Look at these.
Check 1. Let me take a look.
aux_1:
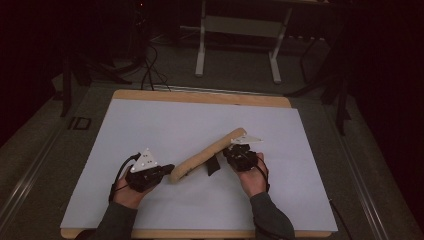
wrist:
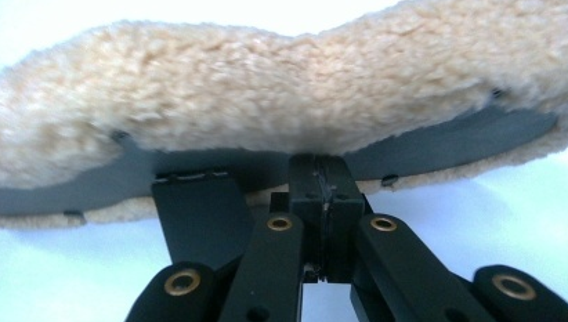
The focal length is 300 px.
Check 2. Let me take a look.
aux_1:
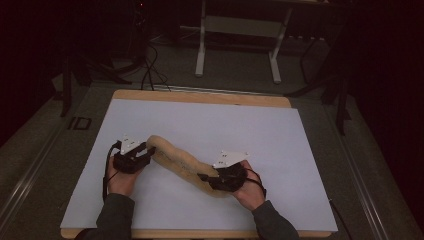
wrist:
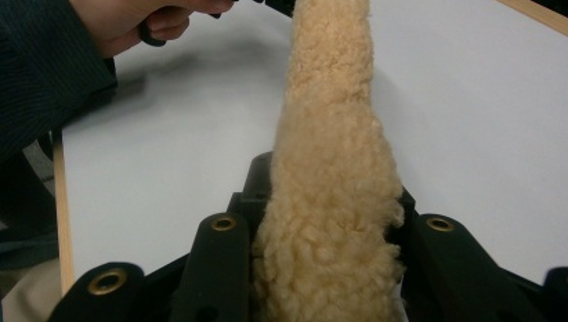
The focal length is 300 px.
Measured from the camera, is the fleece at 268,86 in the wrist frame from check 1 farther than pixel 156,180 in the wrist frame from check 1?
No.
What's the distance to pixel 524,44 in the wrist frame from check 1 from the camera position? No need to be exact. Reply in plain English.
0.08 m from the camera.
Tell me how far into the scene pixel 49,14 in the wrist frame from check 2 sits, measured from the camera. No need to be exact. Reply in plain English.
Estimated at 0.20 m.
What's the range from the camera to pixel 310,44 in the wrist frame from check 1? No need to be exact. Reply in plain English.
Depth: 0.08 m.
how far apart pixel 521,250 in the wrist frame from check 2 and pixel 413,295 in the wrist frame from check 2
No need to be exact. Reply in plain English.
approx 0.17 m
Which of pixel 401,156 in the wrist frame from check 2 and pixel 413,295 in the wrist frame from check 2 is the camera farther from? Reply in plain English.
Pixel 401,156 in the wrist frame from check 2 lies farther out.
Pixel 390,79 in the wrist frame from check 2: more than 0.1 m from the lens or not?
Yes.
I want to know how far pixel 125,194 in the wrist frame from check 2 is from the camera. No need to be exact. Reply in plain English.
About 0.22 m from the camera.
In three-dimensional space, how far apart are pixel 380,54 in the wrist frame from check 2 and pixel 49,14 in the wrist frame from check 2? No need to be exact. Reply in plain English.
About 0.28 m.
